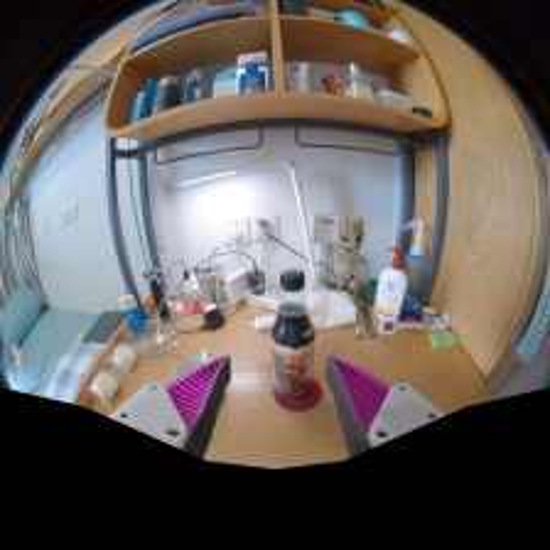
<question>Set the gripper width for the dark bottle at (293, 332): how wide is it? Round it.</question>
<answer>roughly 5 cm</answer>
